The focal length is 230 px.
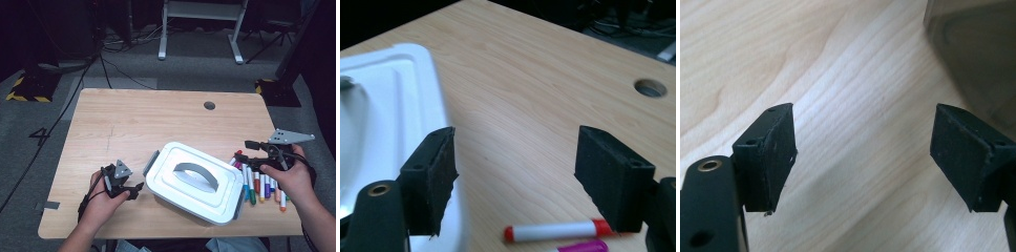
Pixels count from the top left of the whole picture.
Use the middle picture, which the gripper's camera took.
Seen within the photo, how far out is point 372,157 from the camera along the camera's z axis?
0.172 meters

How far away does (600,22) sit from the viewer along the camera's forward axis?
6.222 feet

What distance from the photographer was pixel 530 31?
0.519m

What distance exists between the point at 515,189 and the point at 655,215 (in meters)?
0.214

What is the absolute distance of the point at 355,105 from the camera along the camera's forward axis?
0.176m

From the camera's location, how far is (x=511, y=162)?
0.296 meters

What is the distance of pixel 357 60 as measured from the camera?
0.228m

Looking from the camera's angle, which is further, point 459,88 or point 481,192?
point 459,88

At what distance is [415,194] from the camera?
0.065 meters

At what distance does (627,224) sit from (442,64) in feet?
1.428

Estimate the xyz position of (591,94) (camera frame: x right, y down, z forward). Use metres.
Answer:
(0.136, -0.052, 0.379)

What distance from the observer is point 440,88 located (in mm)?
195

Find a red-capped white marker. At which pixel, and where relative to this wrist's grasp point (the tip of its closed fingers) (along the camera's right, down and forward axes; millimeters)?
(558, 230), offset (47, 98, 118)

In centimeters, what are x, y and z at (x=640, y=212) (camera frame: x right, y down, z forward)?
(4.1, 2.7, 7.3)

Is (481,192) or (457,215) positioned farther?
(481,192)

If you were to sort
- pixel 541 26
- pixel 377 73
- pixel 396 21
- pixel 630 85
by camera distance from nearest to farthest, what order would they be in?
1. pixel 377 73
2. pixel 630 85
3. pixel 541 26
4. pixel 396 21

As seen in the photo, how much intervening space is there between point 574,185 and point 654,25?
80.89 inches

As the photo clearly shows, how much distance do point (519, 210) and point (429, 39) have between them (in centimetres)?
43.4
